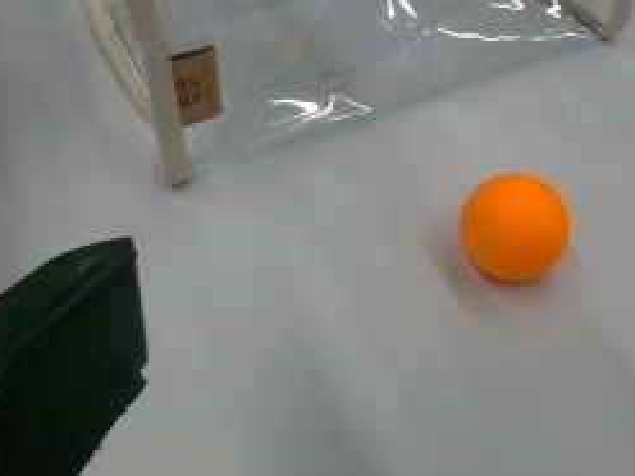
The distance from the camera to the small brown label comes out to 19.8 centimetres.
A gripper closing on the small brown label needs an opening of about 1.6 centimetres.
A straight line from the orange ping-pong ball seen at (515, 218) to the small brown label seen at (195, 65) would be 12.5 centimetres long.
